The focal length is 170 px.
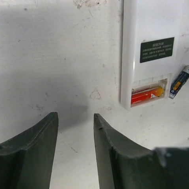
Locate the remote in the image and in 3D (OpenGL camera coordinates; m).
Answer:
(148, 23), at (0.043, 0.056, -0.139)

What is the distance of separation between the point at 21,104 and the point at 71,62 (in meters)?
0.053

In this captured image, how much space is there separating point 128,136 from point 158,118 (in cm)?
4.6

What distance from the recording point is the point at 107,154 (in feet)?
0.229

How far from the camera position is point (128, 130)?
0.206m

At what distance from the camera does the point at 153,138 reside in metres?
0.234

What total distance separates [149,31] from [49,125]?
0.108m

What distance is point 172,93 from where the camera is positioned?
20.3cm

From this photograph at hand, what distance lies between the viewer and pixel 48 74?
0.135 m

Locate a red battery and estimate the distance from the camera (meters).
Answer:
(147, 95), 0.177 meters

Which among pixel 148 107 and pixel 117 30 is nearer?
pixel 117 30

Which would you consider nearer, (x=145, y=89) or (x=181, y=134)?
(x=145, y=89)

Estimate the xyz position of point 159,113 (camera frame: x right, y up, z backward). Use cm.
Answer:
(8.2, -2.4, -22.0)

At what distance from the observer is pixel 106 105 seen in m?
0.175

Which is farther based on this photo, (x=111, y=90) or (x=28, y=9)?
(x=111, y=90)

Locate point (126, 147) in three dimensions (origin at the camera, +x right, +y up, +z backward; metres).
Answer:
(0.014, -0.023, -0.076)

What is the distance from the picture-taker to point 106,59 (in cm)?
15.5

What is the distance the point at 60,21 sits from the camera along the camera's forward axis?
0.125 meters
